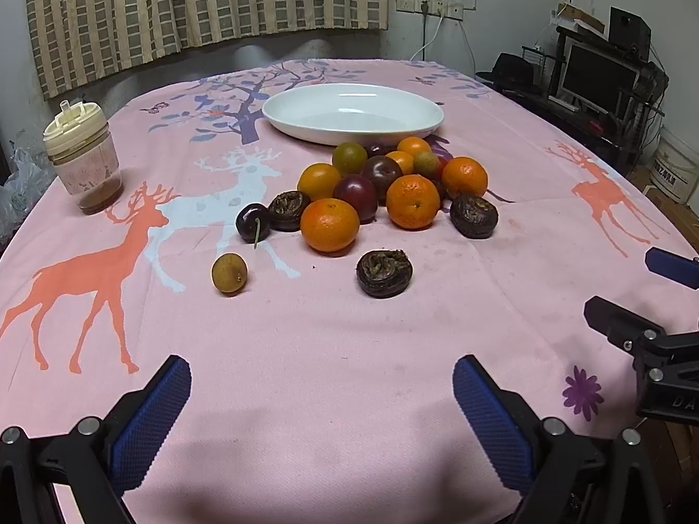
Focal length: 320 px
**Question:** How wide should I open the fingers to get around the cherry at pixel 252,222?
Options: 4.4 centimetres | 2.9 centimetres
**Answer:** 2.9 centimetres

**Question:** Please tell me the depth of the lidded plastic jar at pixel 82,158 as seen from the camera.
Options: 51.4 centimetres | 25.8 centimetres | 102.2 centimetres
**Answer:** 25.8 centimetres

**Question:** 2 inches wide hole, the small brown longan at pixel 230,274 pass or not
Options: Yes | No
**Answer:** Yes

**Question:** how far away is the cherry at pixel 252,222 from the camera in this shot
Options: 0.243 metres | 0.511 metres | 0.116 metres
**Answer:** 0.243 metres

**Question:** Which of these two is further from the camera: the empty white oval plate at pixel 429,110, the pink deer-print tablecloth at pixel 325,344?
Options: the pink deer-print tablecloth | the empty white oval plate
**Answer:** the empty white oval plate

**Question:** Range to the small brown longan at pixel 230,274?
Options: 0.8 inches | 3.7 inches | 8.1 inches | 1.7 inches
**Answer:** 8.1 inches

